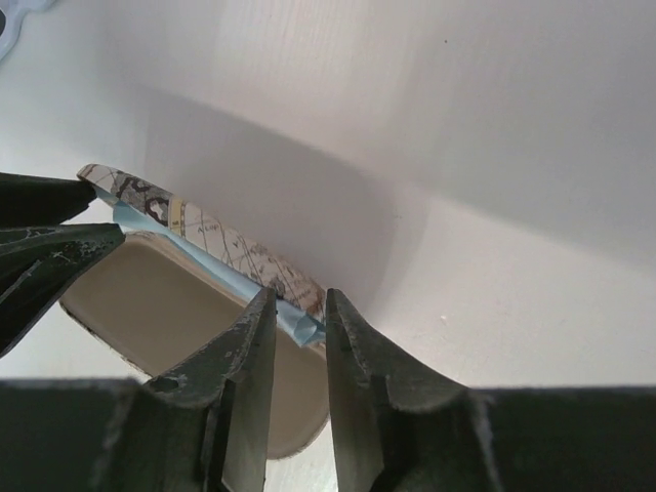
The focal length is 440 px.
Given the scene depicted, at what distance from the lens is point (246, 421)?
0.215ft

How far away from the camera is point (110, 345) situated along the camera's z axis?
0.680 feet

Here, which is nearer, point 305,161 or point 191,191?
point 305,161

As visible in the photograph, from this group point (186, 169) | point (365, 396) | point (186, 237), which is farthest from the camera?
point (186, 169)

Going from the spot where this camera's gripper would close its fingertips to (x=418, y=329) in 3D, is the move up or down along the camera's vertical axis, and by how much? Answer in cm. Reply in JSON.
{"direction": "down", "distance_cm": 2.0}

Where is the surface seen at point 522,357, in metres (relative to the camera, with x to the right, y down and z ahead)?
(0.080, 0.046, 0.185)

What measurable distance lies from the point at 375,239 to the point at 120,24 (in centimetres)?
18.9

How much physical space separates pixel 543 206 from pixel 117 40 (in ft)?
0.782

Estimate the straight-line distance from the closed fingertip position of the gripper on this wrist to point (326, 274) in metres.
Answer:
0.066

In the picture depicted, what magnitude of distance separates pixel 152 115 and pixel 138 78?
22 mm

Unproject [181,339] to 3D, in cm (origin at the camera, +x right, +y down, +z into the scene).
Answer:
(-7.2, 4.6, 21.2)

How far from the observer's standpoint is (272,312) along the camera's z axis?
0.122 metres

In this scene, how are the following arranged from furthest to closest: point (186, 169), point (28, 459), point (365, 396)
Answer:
point (186, 169)
point (365, 396)
point (28, 459)

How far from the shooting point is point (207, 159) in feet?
0.761

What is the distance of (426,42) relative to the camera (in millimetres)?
180

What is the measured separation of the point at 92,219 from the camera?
0.275 m

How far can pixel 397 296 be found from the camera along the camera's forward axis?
202mm

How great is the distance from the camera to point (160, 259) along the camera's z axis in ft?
0.778

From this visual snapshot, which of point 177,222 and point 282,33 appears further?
point 282,33

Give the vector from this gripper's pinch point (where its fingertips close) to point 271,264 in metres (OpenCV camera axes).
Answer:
(-0.013, -0.010, 0.023)

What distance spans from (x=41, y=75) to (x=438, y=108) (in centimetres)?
25.3

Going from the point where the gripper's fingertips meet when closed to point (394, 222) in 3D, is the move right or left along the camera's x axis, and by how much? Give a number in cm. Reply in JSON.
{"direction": "right", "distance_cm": 3.9}

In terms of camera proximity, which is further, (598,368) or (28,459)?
(598,368)

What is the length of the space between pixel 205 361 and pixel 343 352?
0.028 meters

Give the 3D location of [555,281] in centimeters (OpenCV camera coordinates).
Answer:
(8.8, 1.4, 17.5)

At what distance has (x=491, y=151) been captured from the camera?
177 mm

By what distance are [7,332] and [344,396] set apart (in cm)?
17.4
